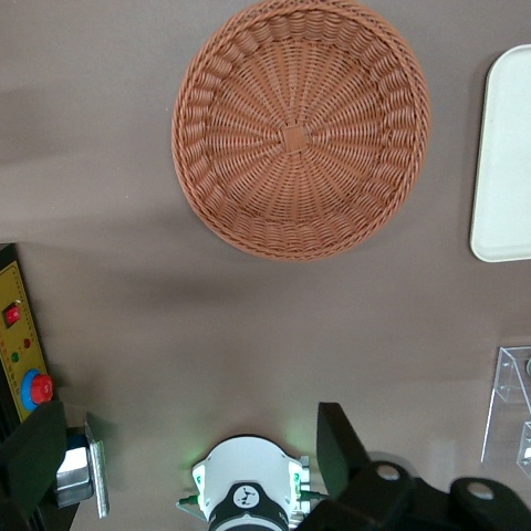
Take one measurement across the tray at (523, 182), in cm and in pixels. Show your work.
True span ≈ 26.7 cm
Endpoints: (523, 45), (523, 259)
Span in pixels = 259 − 45 = 214 px
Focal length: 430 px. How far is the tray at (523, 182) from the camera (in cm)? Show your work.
Distance from the camera = focal length × true span / span in pixels = 430 × 26.7 / 214 = 53.6 cm
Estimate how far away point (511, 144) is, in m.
0.53
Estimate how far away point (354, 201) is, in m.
0.55
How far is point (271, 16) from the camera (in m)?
0.44
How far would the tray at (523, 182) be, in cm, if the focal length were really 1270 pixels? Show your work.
Distance from the camera = focal length × true span / span in pixels = 1270 × 26.7 / 214 = 158.5 cm
